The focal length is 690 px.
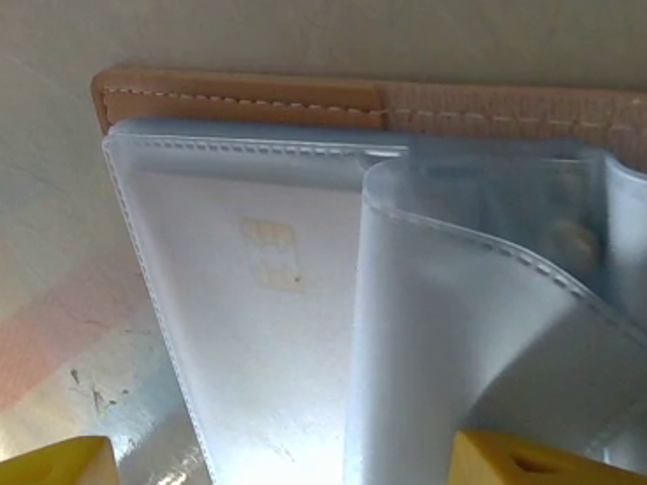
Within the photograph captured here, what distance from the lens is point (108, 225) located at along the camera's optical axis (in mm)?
140

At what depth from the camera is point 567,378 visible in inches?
3.18

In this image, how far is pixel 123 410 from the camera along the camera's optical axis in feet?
0.61

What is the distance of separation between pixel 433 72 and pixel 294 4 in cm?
2.0

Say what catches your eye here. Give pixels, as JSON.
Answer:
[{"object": "clear sleeve", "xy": [489, 369]}]

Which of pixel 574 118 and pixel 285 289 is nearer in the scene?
pixel 574 118

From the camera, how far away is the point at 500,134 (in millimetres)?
79

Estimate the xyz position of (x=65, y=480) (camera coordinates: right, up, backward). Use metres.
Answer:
(-0.029, -0.027, -0.076)

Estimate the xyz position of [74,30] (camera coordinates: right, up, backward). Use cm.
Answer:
(-4.3, 3.6, -11.3)

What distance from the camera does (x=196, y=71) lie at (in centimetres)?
10.2

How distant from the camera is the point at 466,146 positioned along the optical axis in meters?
0.08

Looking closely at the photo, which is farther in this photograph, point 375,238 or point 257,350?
point 257,350

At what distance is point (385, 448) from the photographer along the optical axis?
0.10 metres

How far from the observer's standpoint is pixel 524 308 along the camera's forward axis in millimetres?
78

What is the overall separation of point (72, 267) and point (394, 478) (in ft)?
0.32

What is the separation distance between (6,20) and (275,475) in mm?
100

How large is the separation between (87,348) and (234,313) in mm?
87

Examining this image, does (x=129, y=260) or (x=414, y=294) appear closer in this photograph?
(x=414, y=294)
